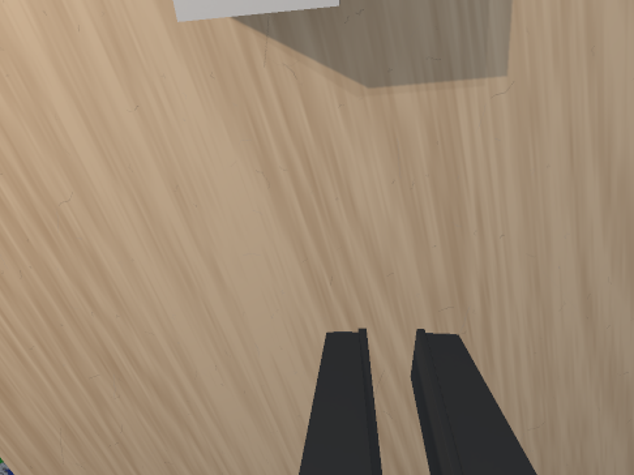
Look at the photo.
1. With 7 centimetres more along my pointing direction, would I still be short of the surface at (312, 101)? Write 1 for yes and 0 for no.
1
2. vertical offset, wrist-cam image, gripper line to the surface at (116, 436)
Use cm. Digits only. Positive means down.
17.0
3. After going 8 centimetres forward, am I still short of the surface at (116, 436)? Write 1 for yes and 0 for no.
1
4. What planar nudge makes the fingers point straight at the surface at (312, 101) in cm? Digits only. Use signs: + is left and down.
(1.7, -1.6)
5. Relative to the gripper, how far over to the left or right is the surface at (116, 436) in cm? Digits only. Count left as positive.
12.9
